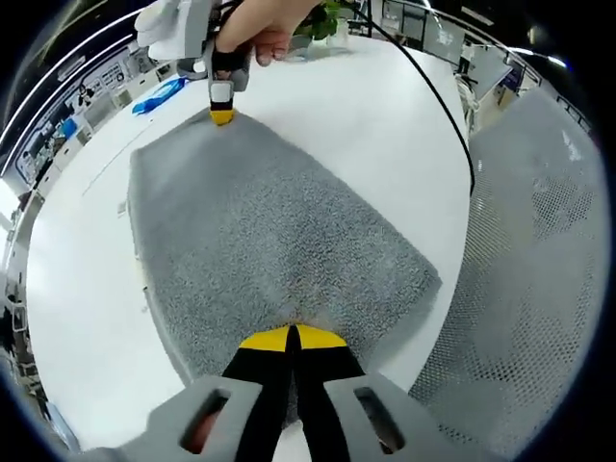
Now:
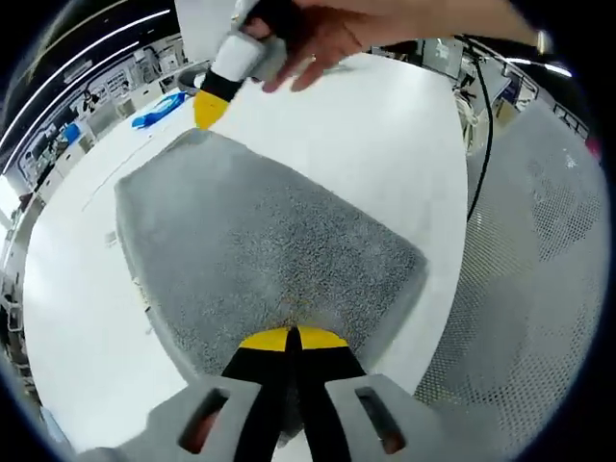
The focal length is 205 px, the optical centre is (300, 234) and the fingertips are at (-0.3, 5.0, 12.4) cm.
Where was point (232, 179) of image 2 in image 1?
[243, 160]
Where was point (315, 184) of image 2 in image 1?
[332, 176]
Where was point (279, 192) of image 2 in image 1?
[292, 182]
